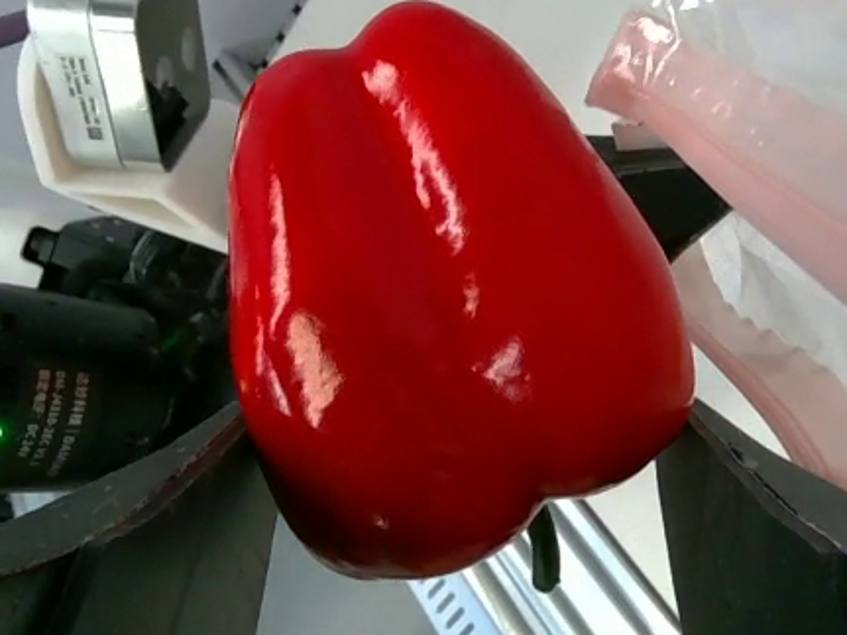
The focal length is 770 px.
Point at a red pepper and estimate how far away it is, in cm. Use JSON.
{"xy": [462, 350], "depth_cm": 10.8}
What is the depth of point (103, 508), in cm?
8.6
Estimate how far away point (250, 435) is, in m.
0.12
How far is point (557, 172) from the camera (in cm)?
11.5
